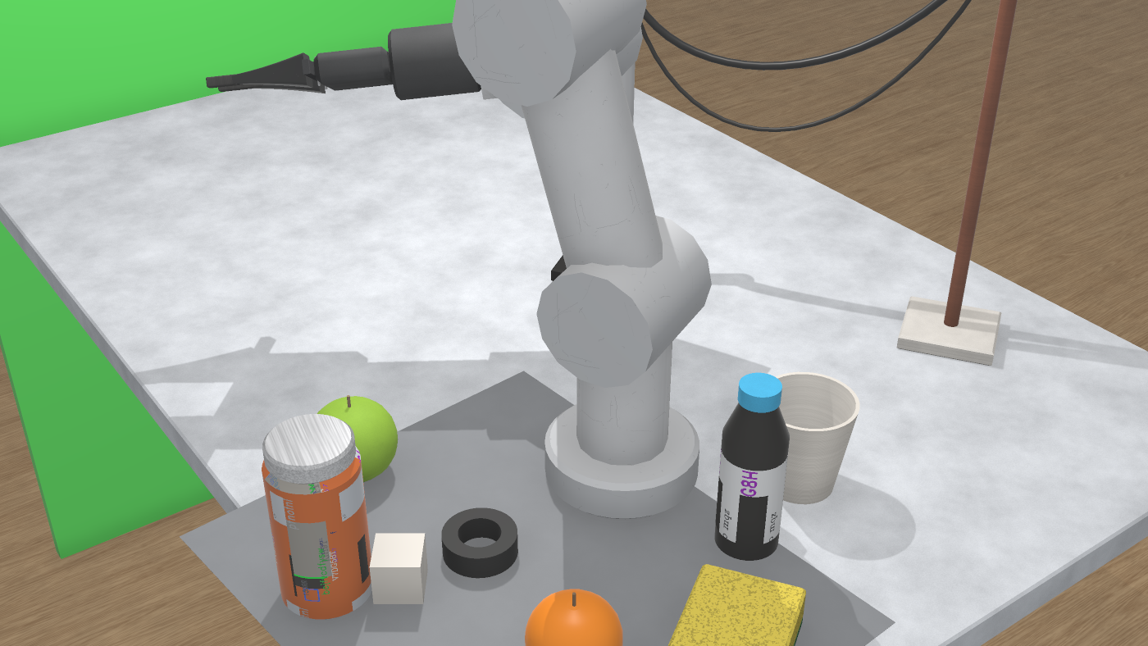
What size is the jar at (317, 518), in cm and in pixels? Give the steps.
True span ~ 14.4 cm
Opposite edges: (305, 415), (330, 618)
Span in pixels = sqrt((330 - 305)**2 + (618 - 415)**2) = 205 px
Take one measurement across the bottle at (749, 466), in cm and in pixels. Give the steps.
True span ~ 4.6 cm
Opposite edges: (720, 464), (785, 469)
Span in pixels = sqrt((785 - 720)**2 + (469 - 464)**2) = 65 px
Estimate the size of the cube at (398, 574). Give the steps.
True span ~ 4.9 cm
Opposite edges: (398, 533), (398, 603)
Span in pixels = 603 - 533 = 70 px
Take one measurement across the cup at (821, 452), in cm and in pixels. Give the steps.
True span ~ 9.7 cm
Opposite edges: (816, 373), (824, 498)
Span in pixels = sqrt((824 - 816)**2 + (498 - 373)**2) = 125 px
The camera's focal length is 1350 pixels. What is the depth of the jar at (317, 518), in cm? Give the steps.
Distance = focal length * true span / span in pixels = 1350 * 14.4 / 205 = 94.8 cm
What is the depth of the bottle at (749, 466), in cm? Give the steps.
Distance = focal length * true span / span in pixels = 1350 * 4.6 / 65 = 95.5 cm
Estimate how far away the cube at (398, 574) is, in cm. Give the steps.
Distance = focal length * true span / span in pixels = 1350 * 4.9 / 70 = 94.5 cm
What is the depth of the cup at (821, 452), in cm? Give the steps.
Distance = focal length * true span / span in pixels = 1350 * 9.7 / 125 = 104.8 cm
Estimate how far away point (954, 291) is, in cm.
121.9
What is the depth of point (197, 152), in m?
1.584
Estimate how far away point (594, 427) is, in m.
1.026
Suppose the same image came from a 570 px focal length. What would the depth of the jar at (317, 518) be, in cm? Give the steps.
Distance = focal length * true span / span in pixels = 570 * 14.4 / 205 = 40.0 cm
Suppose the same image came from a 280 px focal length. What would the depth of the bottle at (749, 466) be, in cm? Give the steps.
Distance = focal length * true span / span in pixels = 280 * 4.6 / 65 = 19.8 cm
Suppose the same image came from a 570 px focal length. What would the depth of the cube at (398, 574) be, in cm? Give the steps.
Distance = focal length * true span / span in pixels = 570 * 4.9 / 70 = 39.9 cm
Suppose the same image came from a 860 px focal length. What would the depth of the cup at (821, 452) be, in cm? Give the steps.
Distance = focal length * true span / span in pixels = 860 * 9.7 / 125 = 66.7 cm
